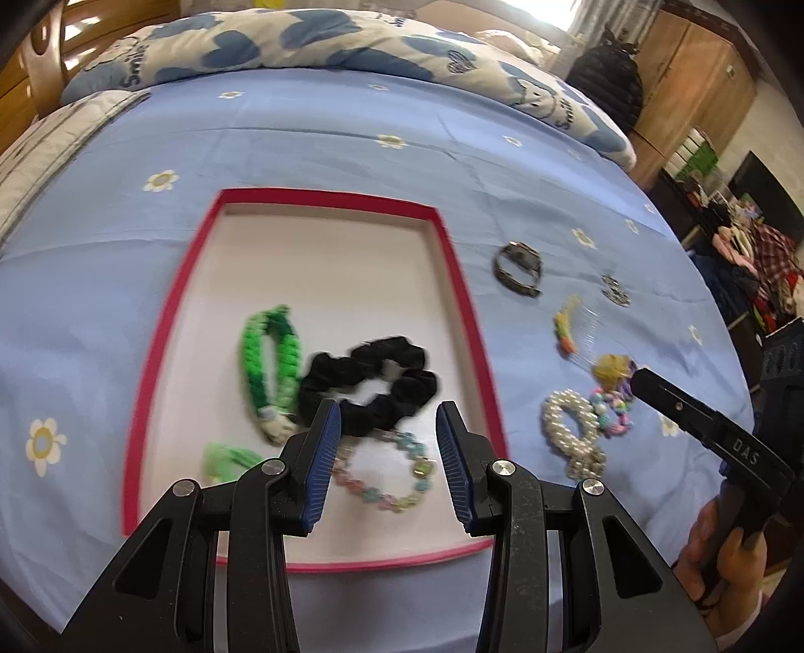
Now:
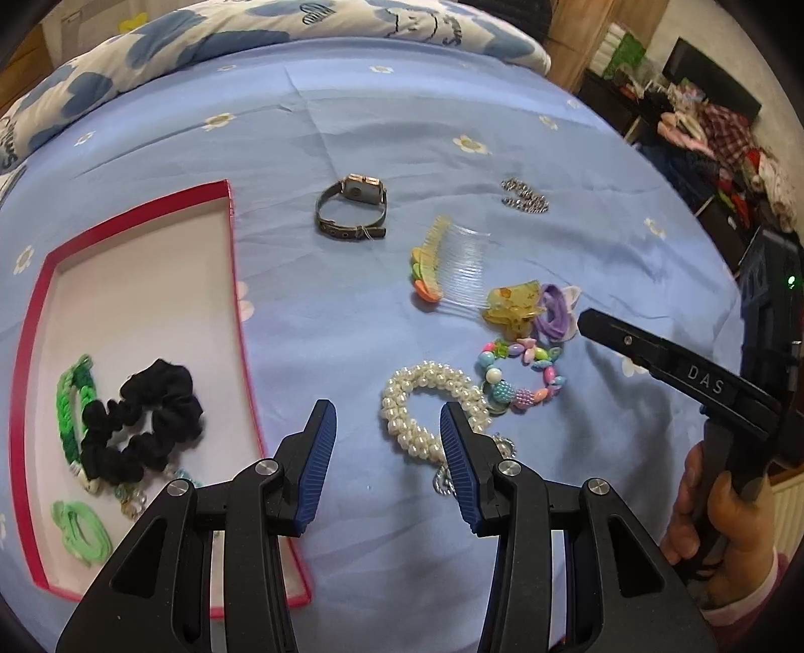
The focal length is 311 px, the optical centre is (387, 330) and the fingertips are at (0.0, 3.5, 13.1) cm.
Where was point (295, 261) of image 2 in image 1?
[484, 296]
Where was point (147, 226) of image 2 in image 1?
[341, 213]
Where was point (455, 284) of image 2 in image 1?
[579, 344]
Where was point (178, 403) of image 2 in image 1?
[421, 376]
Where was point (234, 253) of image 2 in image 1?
[460, 275]
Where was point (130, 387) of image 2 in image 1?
[370, 352]
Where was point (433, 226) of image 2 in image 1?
[570, 300]
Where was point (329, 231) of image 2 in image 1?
[505, 281]
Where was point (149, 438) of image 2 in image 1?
[396, 399]
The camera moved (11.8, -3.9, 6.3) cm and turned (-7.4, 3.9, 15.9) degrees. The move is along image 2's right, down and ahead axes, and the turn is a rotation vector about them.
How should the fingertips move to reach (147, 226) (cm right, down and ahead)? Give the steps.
In image 1: (341, 213)
Lens distortion: too large to triangulate
Estimated depth ~ 19.9 cm
Right of the camera ~ -20.9 cm
Down from the camera ~ -9.1 cm
From the fingertips = (right, down, depth) - fingertips = (-20.9, -9.1, 19.9) - (0.0, 3.5, 13.1) = (-20.9, -12.6, 6.8) cm
Between the fingers? no
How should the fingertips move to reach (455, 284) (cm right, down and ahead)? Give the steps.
In image 1: (579, 344)
Lens distortion: too large to triangulate
Estimated depth ~ 21.6 cm
Right of the camera = (x - centre x) * depth / focal length = (455 - 387) * 21.6 / 311 = 4.7 cm
Down from the camera = (y - centre y) * depth / focal length = (284 - 330) * 21.6 / 311 = -3.2 cm
From the fingertips = (right, down, depth) - fingertips = (4.7, -3.2, 21.6) - (0.0, 3.5, 13.1) = (4.7, -6.7, 8.5) cm
Between the fingers? no
